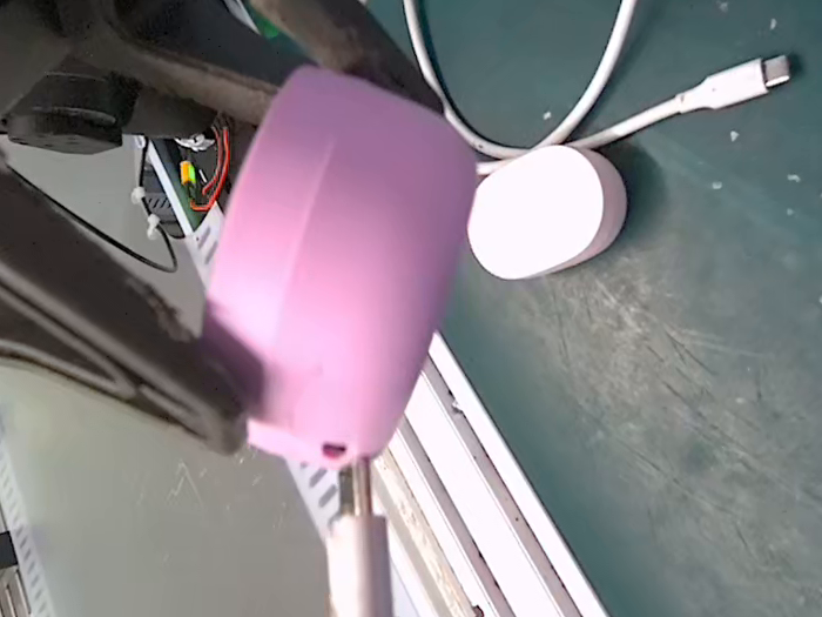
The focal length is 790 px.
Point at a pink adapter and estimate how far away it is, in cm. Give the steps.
Location: (356, 185)
Opposite edges: (221, 238), (445, 305)
Apparent span = √((445 - 221)² + (305 - 238)²) = 234 px
Actual span ≈ 2.6 cm
Distance = focal length · actual span / apparent span = 790 · 2.6 / 234 = 8.8 cm
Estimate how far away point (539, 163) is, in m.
0.29
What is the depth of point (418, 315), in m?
0.09
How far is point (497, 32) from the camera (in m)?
0.33
